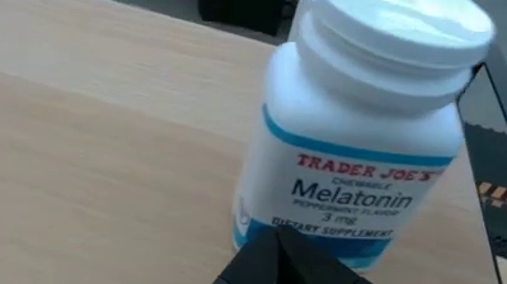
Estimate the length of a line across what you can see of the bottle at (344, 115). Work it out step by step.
Actual span ≈ 5.1 cm
Opposite edges: (264, 92), (458, 149)
Span in pixels = √((458 − 264)² + (149 − 92)²) = 202 px
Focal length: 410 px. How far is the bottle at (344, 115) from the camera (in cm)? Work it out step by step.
Depth = focal length × actual span / span in pixels = 410 × 5.1 / 202 = 10.4 cm
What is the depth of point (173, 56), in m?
0.21
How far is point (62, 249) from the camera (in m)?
0.12
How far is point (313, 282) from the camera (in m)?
0.07
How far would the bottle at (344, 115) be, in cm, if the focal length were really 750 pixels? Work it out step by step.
Depth = focal length × actual span / span in pixels = 750 × 5.1 / 202 = 18.9 cm
